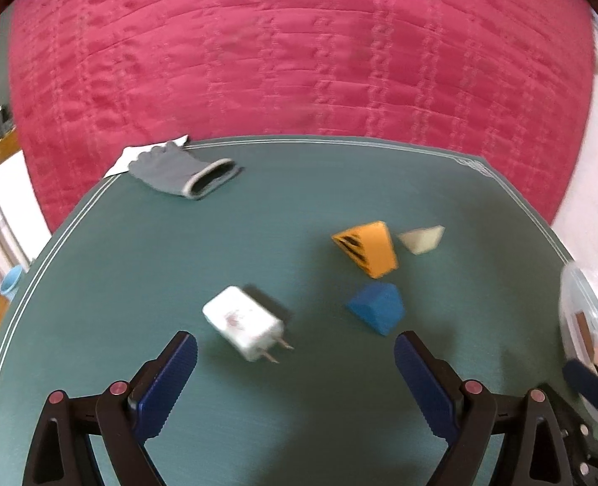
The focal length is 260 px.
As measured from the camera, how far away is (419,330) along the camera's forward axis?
6.51 inches

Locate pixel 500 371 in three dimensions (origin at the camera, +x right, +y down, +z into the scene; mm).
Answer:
(154, 94, 133)

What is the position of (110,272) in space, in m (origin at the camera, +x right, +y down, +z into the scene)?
(-0.183, 0.026, 0.200)

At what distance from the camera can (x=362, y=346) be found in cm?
15.8

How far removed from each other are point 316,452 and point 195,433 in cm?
7.1

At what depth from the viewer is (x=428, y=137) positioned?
0.46 metres

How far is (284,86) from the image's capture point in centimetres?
40.2

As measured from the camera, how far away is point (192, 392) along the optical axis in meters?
0.13

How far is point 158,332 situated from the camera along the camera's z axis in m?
0.16

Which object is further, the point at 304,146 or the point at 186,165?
the point at 304,146

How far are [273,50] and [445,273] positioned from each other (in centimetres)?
43.1

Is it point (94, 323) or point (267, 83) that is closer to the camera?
point (94, 323)

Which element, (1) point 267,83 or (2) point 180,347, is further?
(1) point 267,83

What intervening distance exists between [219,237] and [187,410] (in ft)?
0.51

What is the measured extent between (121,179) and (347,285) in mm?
387

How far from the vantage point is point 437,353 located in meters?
0.15

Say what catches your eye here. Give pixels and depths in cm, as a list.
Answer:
- green worktop [254,446]: 10.9 cm
- orange block [367,248]: 20.1 cm
- blue block [376,307]: 16.1 cm
- cream block [420,237]: 21.1 cm
- grey glove [186,173]: 30.4 cm
- white charger [244,321]: 14.8 cm

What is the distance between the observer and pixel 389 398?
130 mm
